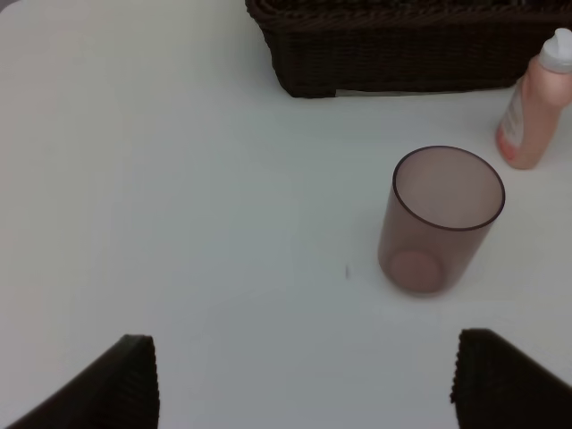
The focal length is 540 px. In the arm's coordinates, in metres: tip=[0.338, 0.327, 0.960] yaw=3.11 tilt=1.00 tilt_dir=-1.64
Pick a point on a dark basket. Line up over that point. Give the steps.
Dark basket: pixel (331, 45)
Going straight down, the gripper lands: below the image
Error right in the image: about 0.045 m
Error up in the image: about 0.341 m
Image right, in the arm's axes = (cos(yaw), sin(yaw)) = (cos(3.11), sin(3.11)) = (-1.000, 0.032)
Image up, in the arm's axes = (-sin(yaw), cos(yaw)) = (-0.032, -1.000)
Move = error right * image right + error up * image up = 0.045 * (-1.000, 0.032) + 0.341 * (-0.032, -1.000) = (-0.056, -0.340) m
New position = tip + move = (0.338, 0.327) + (-0.056, -0.340) = (0.282, -0.013) m
Length of the move = sqrt((-0.056)^2 + (-0.340)^2) = 0.345 m
Lined up before moving (within 0.02 m)? 0.345 >= 0.02, so no
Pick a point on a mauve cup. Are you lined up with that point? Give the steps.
Mauve cup: pixel (445, 203)
Going straight down, the gripper lands: below the image
Error right in the image: about 0.116 m
Error up in the image: about 0.175 m
Image right, in the arm's axes = (cos(yaw), sin(yaw)) = (cos(3.11), sin(3.11)) = (-1.000, 0.032)
Image up, in the arm's axes = (-sin(yaw), cos(yaw)) = (-0.032, -1.000)
Move = error right * image right + error up * image up = 0.116 * (-1.000, 0.032) + 0.175 * (-0.032, -1.000) = (-0.122, -0.171) m
New position = tip + move = (0.338, 0.327) + (-0.122, -0.171) = (0.216, 0.156) m
Length of the move = sqrt((-0.122)^2 + (-0.171)^2) = 0.210 m
Lined up (within 0.02 m)? 0.210 >= 0.02, so no
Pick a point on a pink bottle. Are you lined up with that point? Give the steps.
Pink bottle: pixel (542, 93)
Going straight down, the gripper lands: below the image
Error right in the image: about 0.202 m
Error up in the image: about 0.269 m
Image right, in the arm's axes = (cos(yaw), sin(yaw)) = (cos(3.11), sin(3.11)) = (-1.000, 0.032)
Image up, in the arm's axes = (-sin(yaw), cos(yaw)) = (-0.032, -1.000)
Move = error right * image right + error up * image up = 0.202 * (-1.000, 0.032) + 0.269 * (-0.032, -1.000) = (-0.211, -0.263) m
New position = tip + move = (0.338, 0.327) + (-0.211, -0.263) = (0.127, 0.064) m
Length of the move = sqrt((-0.211)^2 + (-0.263)^2) = 0.337 m
Lined up (within 0.02 m)? 0.337 >= 0.02, so no
